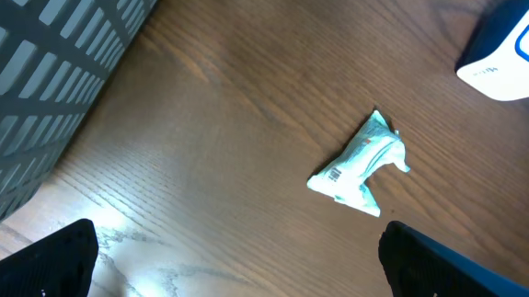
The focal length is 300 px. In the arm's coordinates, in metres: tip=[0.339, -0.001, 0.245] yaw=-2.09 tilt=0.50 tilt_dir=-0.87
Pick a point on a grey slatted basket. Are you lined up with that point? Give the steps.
Grey slatted basket: pixel (25, 75)
Where the gripper would land: (194, 162)
Error right in the image ≈ -0.091 m
Error up in the image ≈ 0.061 m
Image right, in the arm's axes = (cos(yaw), sin(yaw)) = (cos(-2.09), sin(-2.09)) = (-0.496, -0.868)
Image up, in the arm's axes = (-sin(yaw), cos(yaw)) = (0.868, -0.496)
Move = error right × image right + error up × image up = -0.091 × (-0.496, -0.868) + 0.061 × (0.868, -0.496) = (0.098, 0.049) m
New position = tip + move = (0.339, -0.001) + (0.098, 0.049) = (0.437, 0.048) m
Distance to move = √(0.098² + 0.049²) = 0.110 m
Lined up (within 0.02 m)? 0.110 ≥ 0.02, so no
